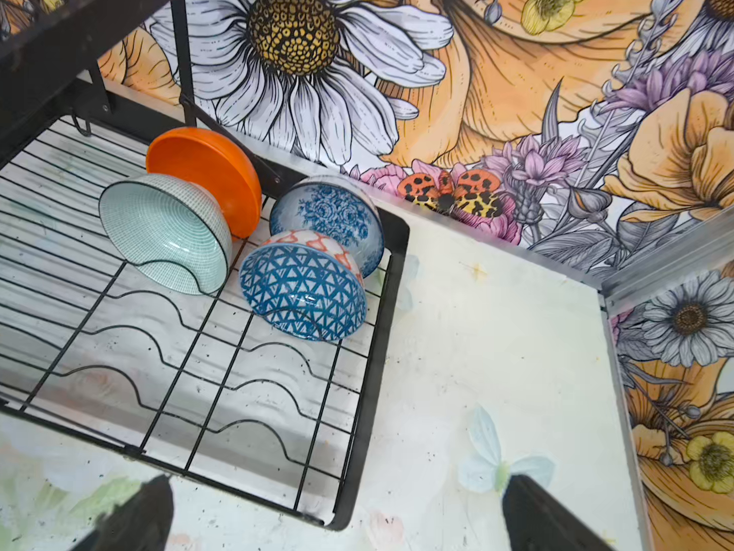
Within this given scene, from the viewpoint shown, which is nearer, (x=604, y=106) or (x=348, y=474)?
(x=348, y=474)

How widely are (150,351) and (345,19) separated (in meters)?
0.366

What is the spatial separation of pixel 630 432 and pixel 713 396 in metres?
0.104

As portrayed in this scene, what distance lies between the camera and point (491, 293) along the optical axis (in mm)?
467

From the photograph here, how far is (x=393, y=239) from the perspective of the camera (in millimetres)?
398

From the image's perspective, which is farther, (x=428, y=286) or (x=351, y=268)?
(x=428, y=286)

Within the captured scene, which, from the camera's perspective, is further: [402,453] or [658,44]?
[658,44]

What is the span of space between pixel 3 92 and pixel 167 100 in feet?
1.444

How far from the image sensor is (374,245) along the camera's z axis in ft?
1.165

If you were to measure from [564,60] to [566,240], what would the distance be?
254 mm

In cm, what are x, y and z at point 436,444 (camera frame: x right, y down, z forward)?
(7.0, 16.2, 34.0)

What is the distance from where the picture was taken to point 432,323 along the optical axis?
412 millimetres

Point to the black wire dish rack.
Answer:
[368,400]

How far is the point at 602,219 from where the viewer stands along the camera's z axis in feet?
1.643

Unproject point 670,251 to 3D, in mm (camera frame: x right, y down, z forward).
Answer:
(416, -28, 506)

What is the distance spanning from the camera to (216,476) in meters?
0.262

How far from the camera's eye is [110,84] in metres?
0.457

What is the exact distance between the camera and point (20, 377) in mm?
249
